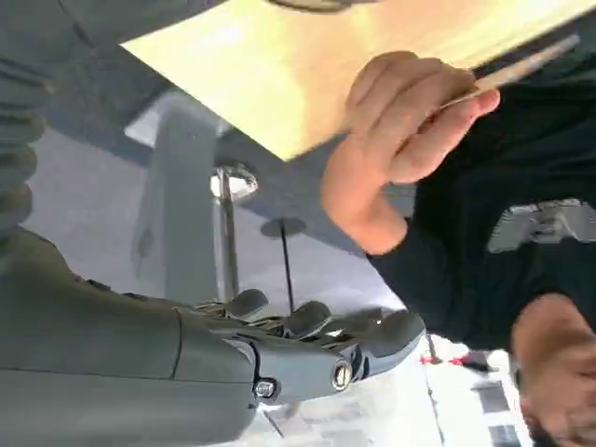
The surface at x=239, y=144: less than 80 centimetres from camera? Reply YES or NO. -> NO.
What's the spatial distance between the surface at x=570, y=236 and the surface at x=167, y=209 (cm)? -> 109.5 centimetres.
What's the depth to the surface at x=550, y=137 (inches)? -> 28.8 inches.
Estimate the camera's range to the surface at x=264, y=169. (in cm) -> 210.3 centimetres.
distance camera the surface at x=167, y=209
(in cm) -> 131.4 centimetres.
